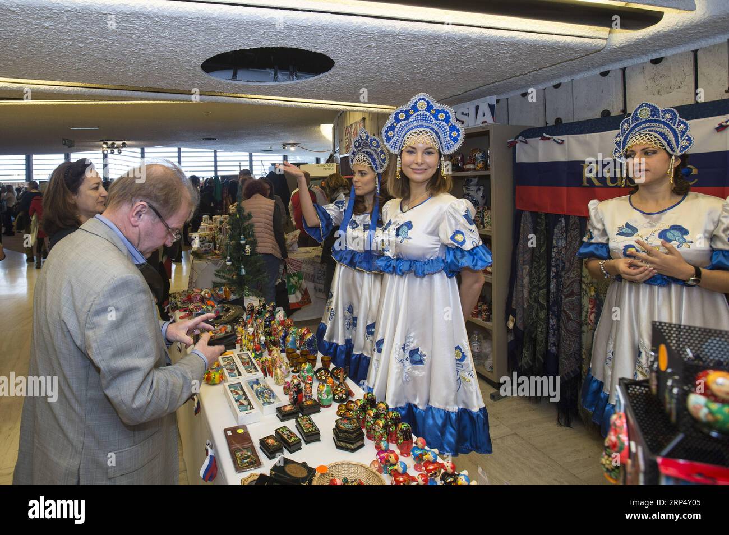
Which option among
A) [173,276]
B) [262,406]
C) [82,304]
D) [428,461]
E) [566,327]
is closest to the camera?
[82,304]

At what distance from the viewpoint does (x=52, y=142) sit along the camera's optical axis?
39.6 ft

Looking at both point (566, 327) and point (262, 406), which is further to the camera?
point (566, 327)

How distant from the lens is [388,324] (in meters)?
2.54

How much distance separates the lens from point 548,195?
3371mm

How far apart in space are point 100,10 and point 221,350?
1.18m

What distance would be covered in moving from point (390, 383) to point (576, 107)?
227cm

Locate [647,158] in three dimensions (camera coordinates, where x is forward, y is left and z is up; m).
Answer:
(2.25, -1.29, 0.50)

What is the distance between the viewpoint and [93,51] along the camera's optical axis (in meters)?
2.14

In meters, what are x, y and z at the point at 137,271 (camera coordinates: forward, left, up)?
(1.30, 0.60, -0.01)

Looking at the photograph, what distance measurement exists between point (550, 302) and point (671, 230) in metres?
1.24

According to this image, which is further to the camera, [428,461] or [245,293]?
[245,293]

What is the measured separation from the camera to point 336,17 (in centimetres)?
175

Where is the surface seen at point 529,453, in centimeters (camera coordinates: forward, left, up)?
(298, -100, -113)

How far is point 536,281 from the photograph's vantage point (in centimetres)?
349

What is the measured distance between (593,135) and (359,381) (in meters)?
2.09

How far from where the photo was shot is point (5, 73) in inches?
97.0

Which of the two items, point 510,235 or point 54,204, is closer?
point 54,204

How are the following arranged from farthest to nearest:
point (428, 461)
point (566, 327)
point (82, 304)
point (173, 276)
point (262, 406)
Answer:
point (173, 276), point (566, 327), point (262, 406), point (428, 461), point (82, 304)

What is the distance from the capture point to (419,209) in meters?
2.51

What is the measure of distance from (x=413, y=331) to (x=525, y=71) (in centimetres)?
165

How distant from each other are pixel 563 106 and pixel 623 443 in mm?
3195

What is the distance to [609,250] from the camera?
2.48 metres
